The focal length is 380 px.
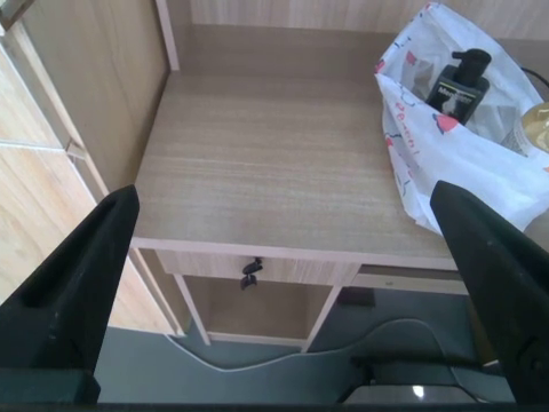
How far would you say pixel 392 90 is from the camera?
0.500 metres

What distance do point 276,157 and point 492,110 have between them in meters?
0.330

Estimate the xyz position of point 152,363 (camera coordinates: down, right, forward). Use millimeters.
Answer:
(435, -338, 1023)

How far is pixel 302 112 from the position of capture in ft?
1.962

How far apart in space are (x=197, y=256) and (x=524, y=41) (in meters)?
0.712

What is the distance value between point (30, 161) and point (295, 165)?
1.078 ft

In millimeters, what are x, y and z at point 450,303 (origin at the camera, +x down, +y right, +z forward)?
(298, 528, 1192)

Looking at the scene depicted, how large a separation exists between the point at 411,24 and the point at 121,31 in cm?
38.6

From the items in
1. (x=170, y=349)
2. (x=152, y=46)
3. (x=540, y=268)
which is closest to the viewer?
(x=540, y=268)

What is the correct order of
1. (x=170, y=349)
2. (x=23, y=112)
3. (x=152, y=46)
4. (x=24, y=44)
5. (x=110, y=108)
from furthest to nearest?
(x=170, y=349) > (x=152, y=46) > (x=110, y=108) > (x=23, y=112) > (x=24, y=44)

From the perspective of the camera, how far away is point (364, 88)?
0.641m

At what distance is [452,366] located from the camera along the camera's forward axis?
1.083 meters

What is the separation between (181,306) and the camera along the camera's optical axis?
94.7cm

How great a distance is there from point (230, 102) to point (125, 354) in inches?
31.40

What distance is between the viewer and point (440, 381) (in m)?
1.060

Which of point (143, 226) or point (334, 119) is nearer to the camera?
point (143, 226)

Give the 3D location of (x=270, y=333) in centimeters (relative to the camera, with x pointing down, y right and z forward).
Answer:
(33.1, -1.3, 98.5)

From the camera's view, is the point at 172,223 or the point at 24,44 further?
the point at 172,223

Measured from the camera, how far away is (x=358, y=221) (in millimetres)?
490

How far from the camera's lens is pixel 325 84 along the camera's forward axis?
0.642 m

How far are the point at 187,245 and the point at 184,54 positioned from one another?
37.1 cm

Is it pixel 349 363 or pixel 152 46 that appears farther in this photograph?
pixel 349 363

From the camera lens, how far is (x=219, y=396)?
3.265 ft
